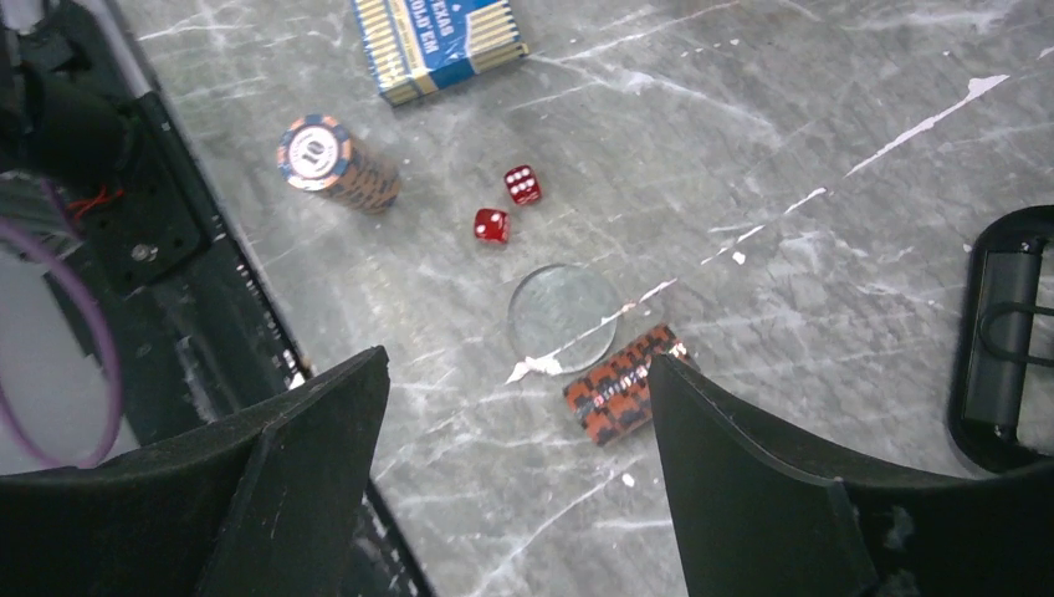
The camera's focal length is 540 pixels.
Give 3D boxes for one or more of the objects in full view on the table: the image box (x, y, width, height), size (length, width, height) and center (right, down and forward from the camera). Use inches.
1. poker chip stack: [277, 114, 123, 100]; [1.7, 1.5, 2.6]; [-4.0, -2.8, 12.1] in
2. red die: [505, 165, 37, 40]; [0.8, 0.7, 0.7]; [-0.1, -2.6, 12.5] in

